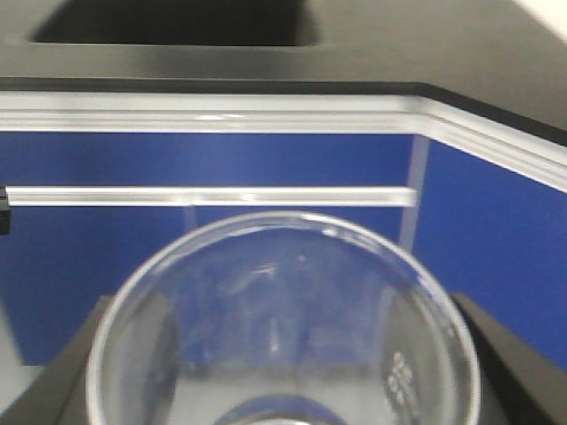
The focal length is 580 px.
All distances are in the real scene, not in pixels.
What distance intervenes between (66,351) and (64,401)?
0.044 feet

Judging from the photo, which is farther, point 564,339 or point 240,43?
point 240,43

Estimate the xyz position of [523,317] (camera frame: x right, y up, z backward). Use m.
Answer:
(0.412, -0.180, -1.029)

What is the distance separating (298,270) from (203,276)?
2.0cm

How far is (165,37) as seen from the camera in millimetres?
1342

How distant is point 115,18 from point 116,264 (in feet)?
1.955

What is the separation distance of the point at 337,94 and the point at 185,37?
56.3 centimetres

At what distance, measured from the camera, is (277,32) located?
134.0 cm

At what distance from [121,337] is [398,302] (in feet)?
0.169

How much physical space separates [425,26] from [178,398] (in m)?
1.134

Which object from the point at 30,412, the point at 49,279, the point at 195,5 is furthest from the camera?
the point at 195,5

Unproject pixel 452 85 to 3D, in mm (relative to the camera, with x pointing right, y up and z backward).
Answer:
(263, 197, -910)

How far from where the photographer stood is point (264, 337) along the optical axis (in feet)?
0.414

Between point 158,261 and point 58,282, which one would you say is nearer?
point 158,261

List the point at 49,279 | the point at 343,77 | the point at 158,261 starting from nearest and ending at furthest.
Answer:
1. the point at 158,261
2. the point at 343,77
3. the point at 49,279

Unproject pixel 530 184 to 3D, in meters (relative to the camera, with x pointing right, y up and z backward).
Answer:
(0.372, 0.043, -0.892)

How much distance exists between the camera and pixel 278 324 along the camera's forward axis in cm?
12.5

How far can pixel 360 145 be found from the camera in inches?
38.22

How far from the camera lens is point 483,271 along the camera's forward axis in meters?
1.043

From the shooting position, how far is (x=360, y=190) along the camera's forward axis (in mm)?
1028

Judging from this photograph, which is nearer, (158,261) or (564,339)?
(158,261)

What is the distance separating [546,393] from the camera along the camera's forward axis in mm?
84

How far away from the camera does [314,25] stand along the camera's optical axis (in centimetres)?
113.3
